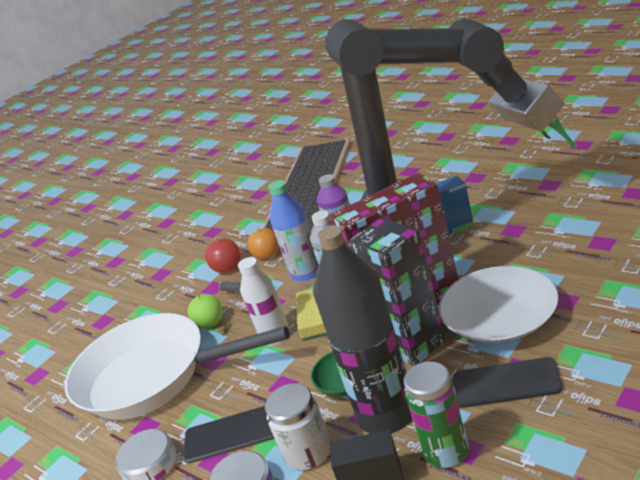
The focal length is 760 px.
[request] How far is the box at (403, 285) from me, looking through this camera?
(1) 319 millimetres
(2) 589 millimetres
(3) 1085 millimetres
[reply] (3)
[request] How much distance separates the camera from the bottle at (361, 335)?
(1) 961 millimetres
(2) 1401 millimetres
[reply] (1)
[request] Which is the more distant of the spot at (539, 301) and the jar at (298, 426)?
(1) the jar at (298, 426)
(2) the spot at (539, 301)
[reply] (2)
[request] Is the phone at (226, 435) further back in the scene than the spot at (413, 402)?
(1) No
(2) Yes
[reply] (2)
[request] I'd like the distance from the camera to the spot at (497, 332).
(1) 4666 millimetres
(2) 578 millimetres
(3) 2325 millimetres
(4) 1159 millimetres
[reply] (4)
